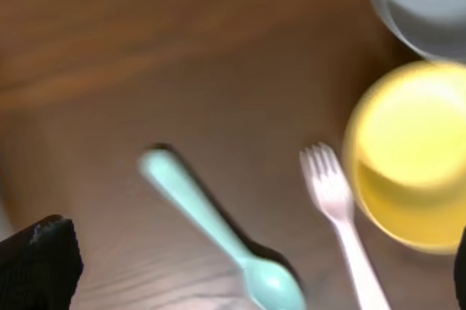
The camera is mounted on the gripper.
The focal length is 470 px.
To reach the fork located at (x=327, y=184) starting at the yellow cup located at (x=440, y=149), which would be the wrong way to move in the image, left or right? right
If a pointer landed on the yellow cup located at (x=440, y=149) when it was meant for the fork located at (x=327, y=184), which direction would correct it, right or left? left
